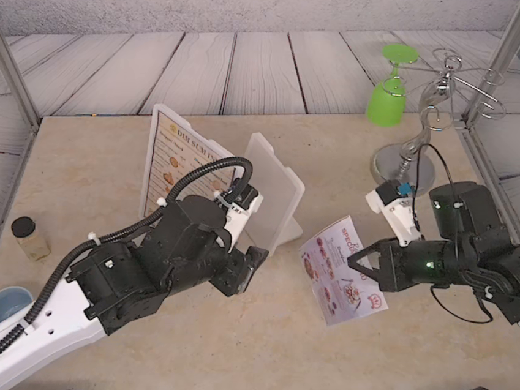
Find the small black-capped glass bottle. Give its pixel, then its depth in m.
(23, 228), 0.910 m
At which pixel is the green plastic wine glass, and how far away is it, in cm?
(386, 100), 102.4 cm
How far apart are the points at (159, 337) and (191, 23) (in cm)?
67.4
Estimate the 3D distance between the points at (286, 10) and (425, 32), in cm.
33.4
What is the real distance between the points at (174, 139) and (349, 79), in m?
0.556
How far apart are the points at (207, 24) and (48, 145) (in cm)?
52.6
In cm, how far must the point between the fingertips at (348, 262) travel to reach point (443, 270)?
15.0
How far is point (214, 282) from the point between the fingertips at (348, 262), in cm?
22.1
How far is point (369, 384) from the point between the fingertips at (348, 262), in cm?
27.1
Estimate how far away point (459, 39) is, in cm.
110.0
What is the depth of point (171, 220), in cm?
49.9
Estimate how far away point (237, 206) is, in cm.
59.1
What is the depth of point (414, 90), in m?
0.937
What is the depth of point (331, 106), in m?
1.254
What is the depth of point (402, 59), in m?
0.956
